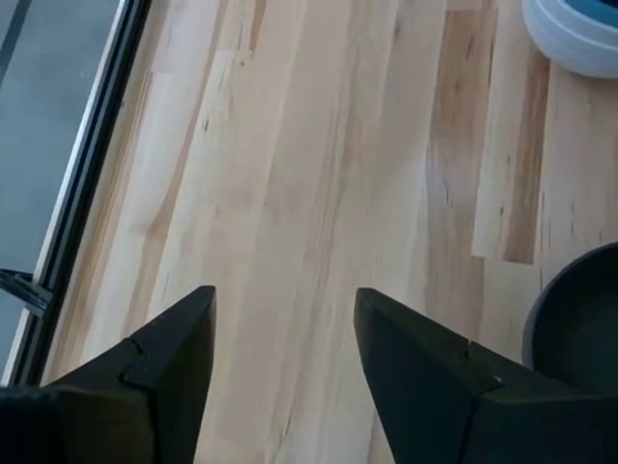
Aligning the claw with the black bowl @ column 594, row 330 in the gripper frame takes 216 mm to the right and 98 mm down.
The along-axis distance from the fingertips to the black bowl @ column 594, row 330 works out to 142 mm.
